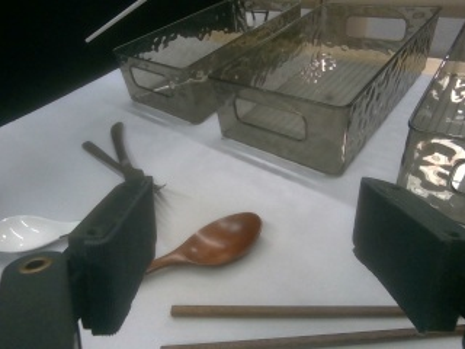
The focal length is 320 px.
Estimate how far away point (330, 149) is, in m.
0.281
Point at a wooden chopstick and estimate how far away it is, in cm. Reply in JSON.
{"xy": [275, 311], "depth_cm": 21.0}
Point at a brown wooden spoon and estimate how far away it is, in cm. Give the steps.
Position in the image: (223, 240)
Opposite edges: (196, 232), (213, 265)
Size in pixels = sqrt((213 - 196)^2 + (265 - 232)^2) = 37 px
Physical size ≈ 3.0 cm
Distance from the camera = focal length * physical size / size in pixels = 320 * 3.0 / 37 = 25.9 cm
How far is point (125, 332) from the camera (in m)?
0.220
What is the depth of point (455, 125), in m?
0.327
